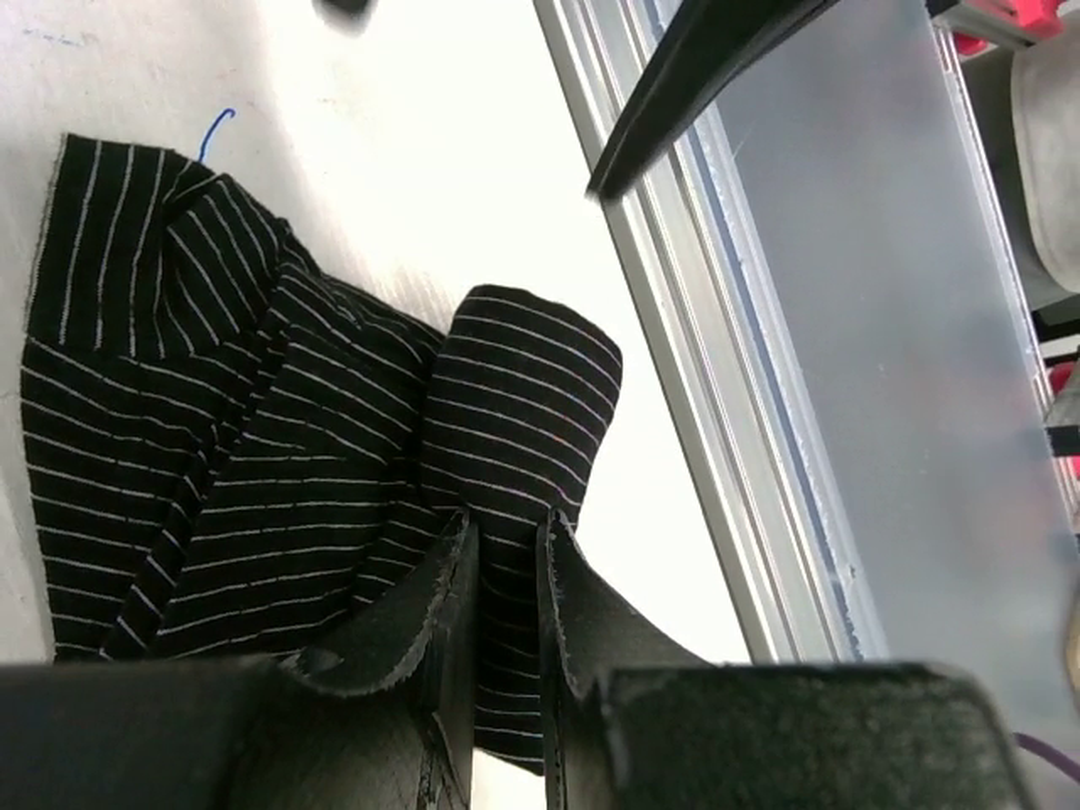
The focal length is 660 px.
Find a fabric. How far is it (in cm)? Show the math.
Pixel: (257, 442)
Endpoints: (22, 384), (578, 512)
Size in the image = sqrt((578 - 22)^2 + (512 - 384)^2) = 571 px
True size: about 11.3 cm
Distance = focal length * true size / size in the image = 660 * 11.3 / 571 = 13.1 cm
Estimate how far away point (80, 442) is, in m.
0.124
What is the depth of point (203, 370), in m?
0.136
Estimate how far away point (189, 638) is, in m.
0.125
